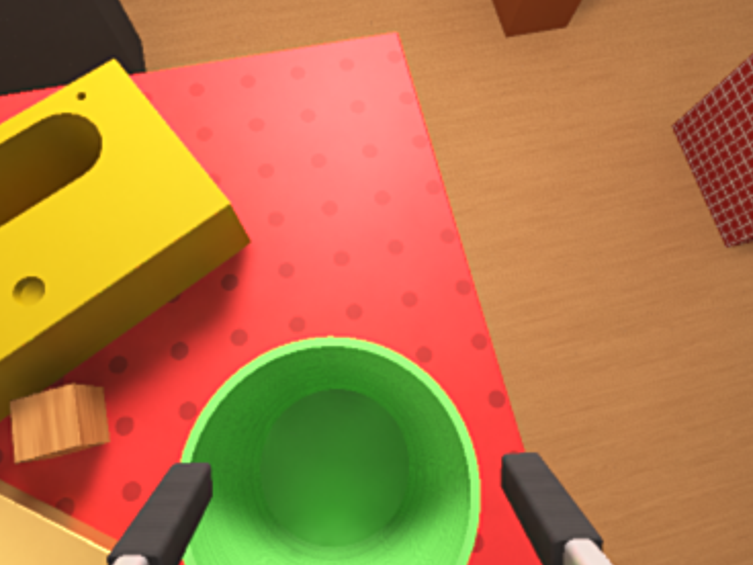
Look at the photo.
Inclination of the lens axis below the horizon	74°
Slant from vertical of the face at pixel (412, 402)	9°
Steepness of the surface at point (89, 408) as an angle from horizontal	90°
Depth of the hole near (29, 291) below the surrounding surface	0.7 centimeters
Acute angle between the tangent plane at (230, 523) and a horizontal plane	81°
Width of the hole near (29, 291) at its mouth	1.7 centimeters
